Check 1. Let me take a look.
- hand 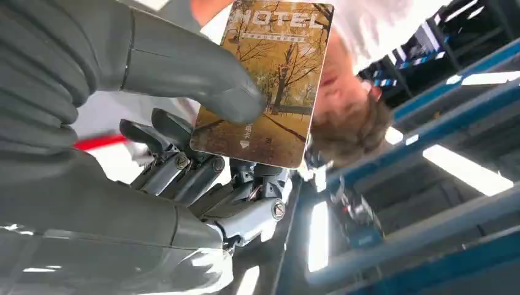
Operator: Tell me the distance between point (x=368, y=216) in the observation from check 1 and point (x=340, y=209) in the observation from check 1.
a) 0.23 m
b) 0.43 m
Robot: a
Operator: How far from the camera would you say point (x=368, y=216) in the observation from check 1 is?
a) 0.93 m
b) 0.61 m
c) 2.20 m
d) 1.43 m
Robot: c
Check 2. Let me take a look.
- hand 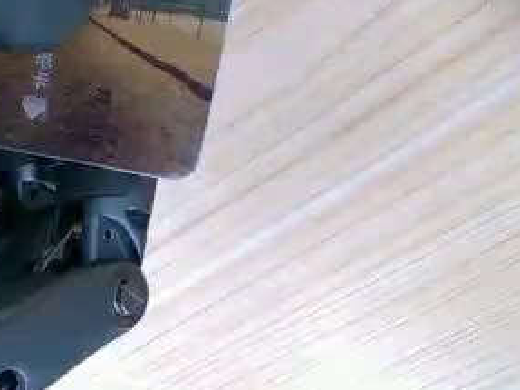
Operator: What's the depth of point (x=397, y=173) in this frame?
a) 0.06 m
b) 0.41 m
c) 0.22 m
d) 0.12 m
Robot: c
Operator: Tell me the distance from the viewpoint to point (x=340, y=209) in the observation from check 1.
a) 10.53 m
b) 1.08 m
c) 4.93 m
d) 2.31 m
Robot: d
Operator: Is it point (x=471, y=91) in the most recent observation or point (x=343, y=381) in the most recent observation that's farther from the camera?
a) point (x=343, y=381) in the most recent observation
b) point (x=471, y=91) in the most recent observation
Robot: a
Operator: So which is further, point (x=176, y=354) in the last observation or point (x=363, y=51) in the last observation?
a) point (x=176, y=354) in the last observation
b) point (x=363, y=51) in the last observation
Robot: a
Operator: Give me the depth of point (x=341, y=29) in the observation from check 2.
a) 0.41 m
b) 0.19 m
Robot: b
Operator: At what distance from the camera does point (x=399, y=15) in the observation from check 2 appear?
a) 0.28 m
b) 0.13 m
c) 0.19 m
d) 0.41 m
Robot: c
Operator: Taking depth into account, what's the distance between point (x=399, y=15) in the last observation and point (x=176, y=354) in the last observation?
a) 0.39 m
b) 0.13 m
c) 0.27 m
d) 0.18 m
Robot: b
